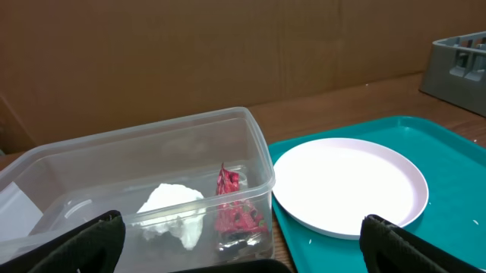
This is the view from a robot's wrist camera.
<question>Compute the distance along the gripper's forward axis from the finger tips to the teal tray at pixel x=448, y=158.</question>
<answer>Approximately 231mm.</answer>
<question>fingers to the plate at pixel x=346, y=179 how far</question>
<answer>Approximately 282mm.</answer>
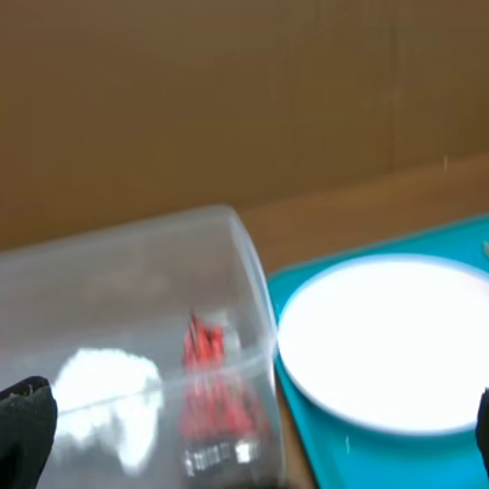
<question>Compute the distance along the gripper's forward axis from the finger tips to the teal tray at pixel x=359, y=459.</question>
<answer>Approximately 110mm.</answer>
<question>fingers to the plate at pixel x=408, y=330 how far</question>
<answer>Approximately 279mm.</answer>
